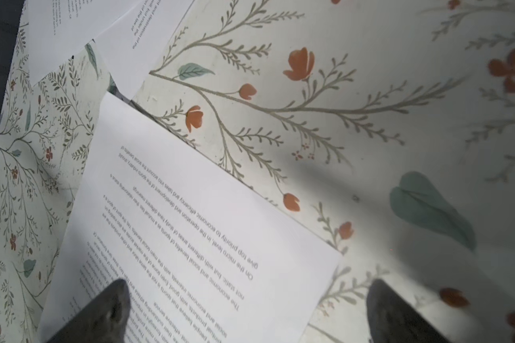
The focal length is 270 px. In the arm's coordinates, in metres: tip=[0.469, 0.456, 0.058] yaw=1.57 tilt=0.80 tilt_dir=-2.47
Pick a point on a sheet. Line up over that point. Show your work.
Sheet: at (226, 271)
Going straight down, the gripper lands at: (294, 262)
Error right in the image ≈ -0.042 m
Error up in the image ≈ -0.011 m
Image right, in the arm's axes = (cos(yaw), sin(yaw)) = (cos(1.57), sin(1.57)) = (0.001, 1.000)
Image up, in the arm's axes = (-sin(yaw), cos(yaw)) = (-1.000, 0.001)
Move = error right × image right + error up × image up = -0.042 × (0.001, 1.000) + (-0.011) × (-1.000, 0.001) = (0.011, -0.042) m
New position = tip + move = (0.469, 0.456) + (0.011, -0.042) = (0.480, 0.414) m
Length of the move = √(0.011² + (-0.042)²) = 0.043 m
Lined up before the move (within 0.02 m)? 0.043 ≥ 0.02, so no
